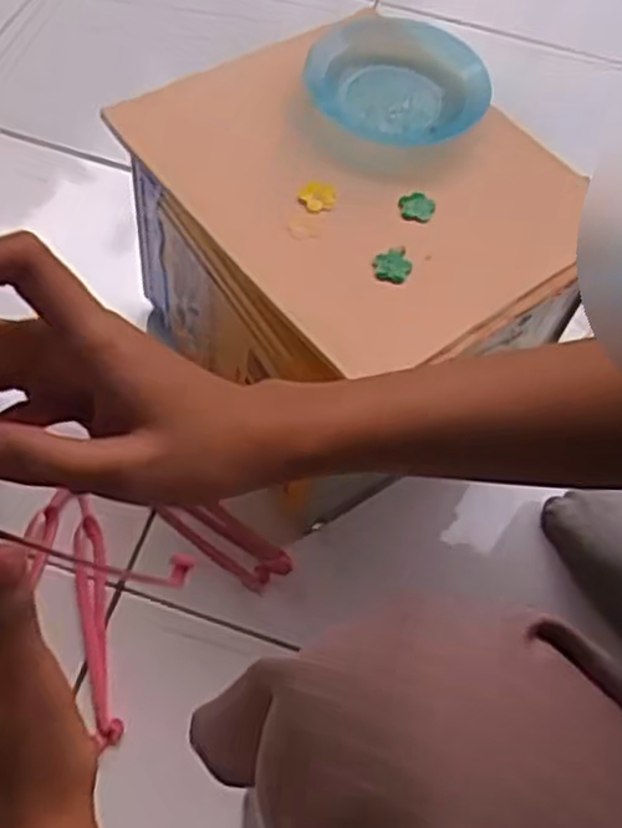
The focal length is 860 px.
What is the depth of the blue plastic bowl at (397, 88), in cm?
61.7
